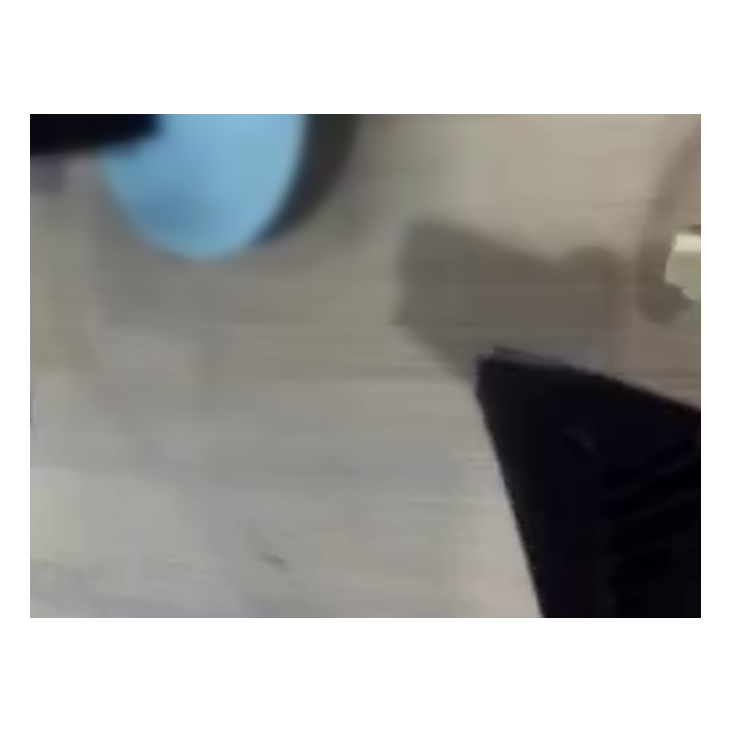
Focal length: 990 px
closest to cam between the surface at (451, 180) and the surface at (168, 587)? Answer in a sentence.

Comparing how far the surface at (451, 180) and the surface at (168, 587) are from the camera, the nearer is the surface at (451, 180).

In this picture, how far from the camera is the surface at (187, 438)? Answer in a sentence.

Along the camera's viewing axis, the surface at (187, 438) is 15.7 inches out.

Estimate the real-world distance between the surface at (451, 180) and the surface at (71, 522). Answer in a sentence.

The segment joining the surface at (451, 180) and the surface at (71, 522) has a length of 9.1 inches.

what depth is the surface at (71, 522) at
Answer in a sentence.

The surface at (71, 522) appears at a camera distance of 17.1 inches.

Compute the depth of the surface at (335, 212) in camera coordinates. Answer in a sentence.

The range from the camera to the surface at (335, 212) is 13.9 inches.

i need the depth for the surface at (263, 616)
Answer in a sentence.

The distance between the lens and the surface at (263, 616) is 15.9 inches.

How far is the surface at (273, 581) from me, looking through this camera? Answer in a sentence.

The surface at (273, 581) has a depth from the camera of 15.6 inches.

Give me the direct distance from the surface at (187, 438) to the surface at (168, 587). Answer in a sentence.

The surface at (187, 438) and the surface at (168, 587) sit about 2.7 inches from each other.

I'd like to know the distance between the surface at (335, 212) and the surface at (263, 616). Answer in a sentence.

The surface at (335, 212) and the surface at (263, 616) are 6.6 inches apart.

